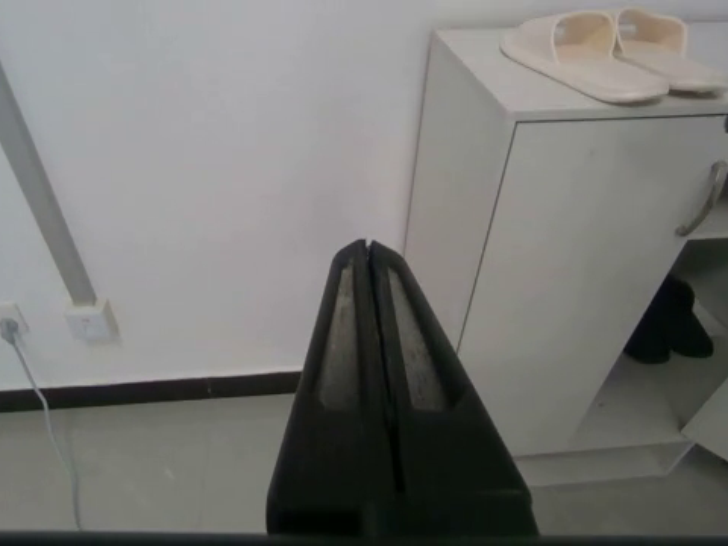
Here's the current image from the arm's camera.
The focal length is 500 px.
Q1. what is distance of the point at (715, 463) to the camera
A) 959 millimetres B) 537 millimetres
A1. A

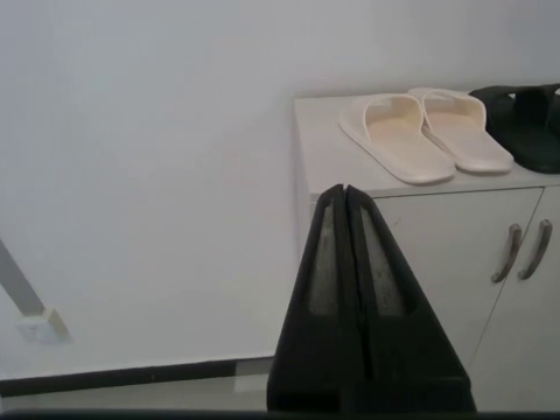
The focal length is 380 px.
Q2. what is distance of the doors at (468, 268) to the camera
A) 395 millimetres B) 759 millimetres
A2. A

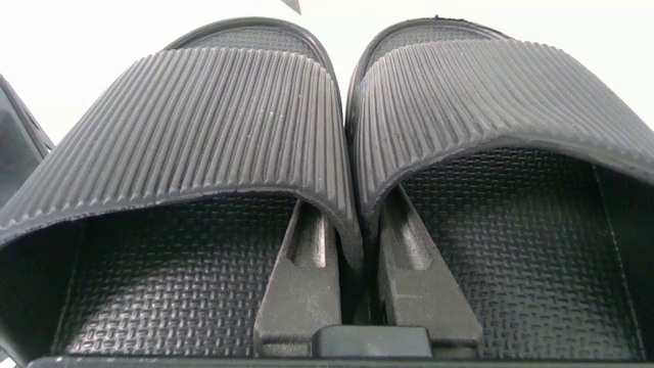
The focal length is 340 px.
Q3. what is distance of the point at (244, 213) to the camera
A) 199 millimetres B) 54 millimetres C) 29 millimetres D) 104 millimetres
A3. D

